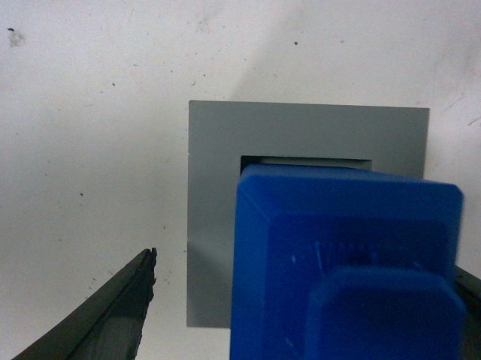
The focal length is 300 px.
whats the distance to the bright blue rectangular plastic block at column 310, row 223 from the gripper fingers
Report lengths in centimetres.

about 4.6 cm

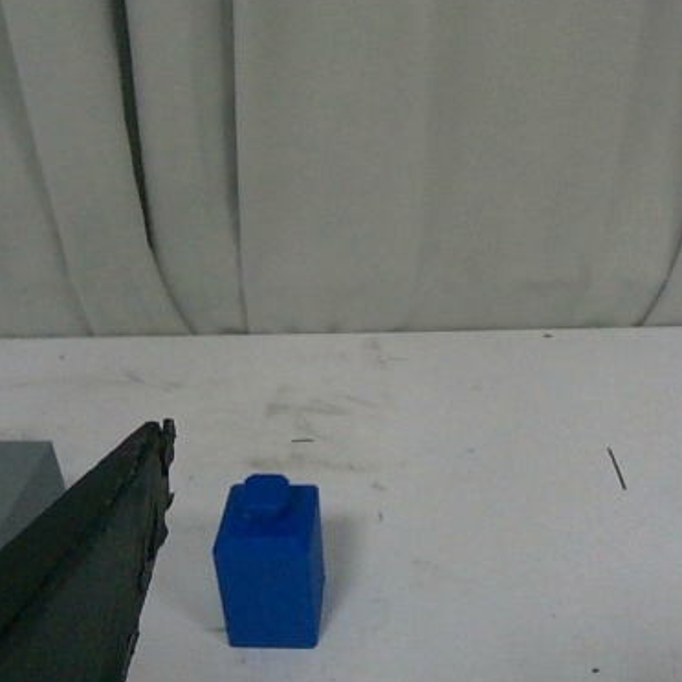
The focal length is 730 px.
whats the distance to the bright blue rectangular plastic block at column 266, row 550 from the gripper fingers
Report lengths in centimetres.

about 26.7 cm

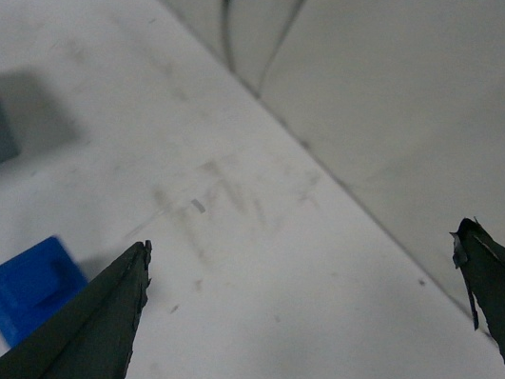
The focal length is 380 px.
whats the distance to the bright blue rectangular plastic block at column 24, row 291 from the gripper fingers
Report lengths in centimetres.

about 15.5 cm

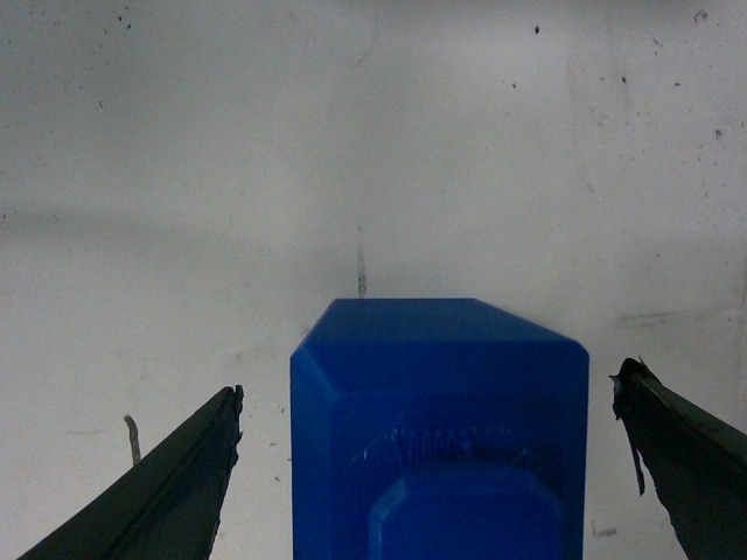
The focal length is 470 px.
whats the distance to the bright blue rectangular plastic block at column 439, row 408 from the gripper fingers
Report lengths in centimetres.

about 3.6 cm

